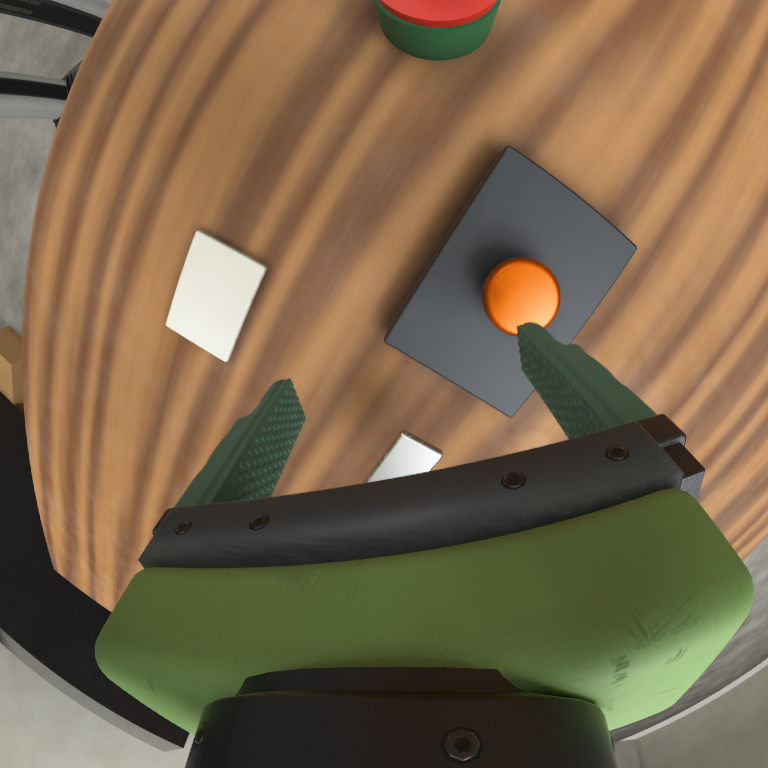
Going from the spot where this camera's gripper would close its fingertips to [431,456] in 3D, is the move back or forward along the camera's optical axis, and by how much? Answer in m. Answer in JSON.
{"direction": "forward", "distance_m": 0.044}

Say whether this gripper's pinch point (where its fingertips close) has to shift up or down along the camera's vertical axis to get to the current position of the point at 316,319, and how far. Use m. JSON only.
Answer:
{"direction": "up", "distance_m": 0.039}

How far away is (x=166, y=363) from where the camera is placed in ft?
0.935

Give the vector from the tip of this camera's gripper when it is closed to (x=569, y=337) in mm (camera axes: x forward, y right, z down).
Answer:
(35, 104, -24)

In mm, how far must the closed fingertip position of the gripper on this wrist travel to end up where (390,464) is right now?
74

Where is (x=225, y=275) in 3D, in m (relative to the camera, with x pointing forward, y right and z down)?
(0.243, -0.108, -0.074)

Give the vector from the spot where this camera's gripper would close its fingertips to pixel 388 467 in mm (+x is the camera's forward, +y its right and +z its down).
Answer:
(51, -8, 56)

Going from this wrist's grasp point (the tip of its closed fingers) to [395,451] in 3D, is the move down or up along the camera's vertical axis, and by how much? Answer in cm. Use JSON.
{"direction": "down", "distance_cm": 4.5}

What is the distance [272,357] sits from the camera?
0.272 m

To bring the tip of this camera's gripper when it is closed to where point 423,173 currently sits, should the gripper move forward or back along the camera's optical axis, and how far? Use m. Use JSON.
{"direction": "forward", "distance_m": 0.023}

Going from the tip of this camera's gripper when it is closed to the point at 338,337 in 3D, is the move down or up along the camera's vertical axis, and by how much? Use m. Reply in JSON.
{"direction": "up", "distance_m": 0.027}

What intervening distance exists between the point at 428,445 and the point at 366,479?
0.048 metres

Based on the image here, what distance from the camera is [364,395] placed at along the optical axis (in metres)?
0.276

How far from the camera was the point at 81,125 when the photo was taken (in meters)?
0.201

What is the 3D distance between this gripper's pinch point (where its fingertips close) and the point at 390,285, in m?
0.080

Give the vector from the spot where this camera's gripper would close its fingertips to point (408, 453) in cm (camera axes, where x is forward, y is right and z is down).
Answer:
(4.5, 0.4, 4.6)

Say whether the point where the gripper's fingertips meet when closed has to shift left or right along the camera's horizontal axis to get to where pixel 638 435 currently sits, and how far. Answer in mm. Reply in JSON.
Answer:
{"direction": "right", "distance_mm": 39}

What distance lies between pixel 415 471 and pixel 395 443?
0.024 m

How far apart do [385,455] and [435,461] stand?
3.1cm

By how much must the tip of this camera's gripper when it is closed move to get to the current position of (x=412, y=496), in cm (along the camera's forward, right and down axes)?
(-11.6, -0.5, 2.5)
